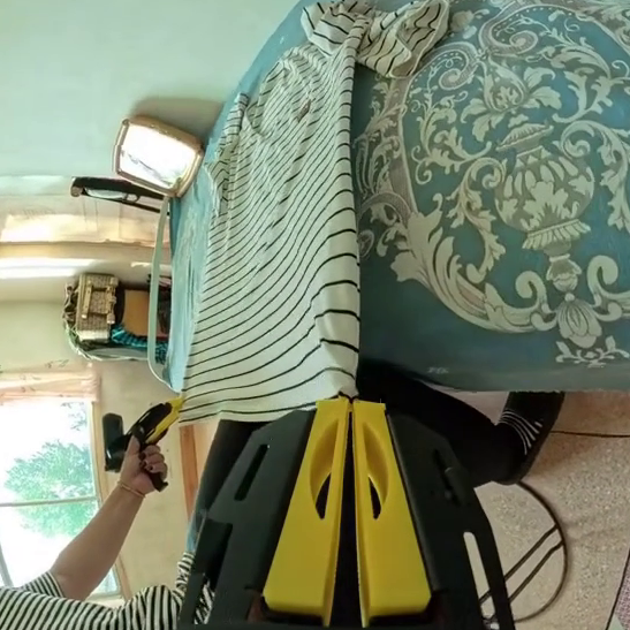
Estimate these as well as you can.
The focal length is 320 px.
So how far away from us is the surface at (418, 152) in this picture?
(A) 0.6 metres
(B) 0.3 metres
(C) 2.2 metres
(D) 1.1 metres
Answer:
(B) 0.3 metres
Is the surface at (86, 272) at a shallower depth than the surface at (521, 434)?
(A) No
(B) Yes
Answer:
(A) No
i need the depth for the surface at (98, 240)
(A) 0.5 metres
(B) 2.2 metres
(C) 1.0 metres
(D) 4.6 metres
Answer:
(B) 2.2 metres
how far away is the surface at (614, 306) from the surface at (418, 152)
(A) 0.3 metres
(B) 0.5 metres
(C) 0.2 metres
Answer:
(C) 0.2 metres
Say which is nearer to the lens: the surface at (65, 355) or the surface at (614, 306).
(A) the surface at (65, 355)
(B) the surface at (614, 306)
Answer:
(B) the surface at (614, 306)
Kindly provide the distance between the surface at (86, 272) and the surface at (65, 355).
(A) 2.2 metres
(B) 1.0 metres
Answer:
(B) 1.0 metres
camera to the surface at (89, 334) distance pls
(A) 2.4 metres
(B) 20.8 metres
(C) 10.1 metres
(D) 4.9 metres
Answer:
(A) 2.4 metres
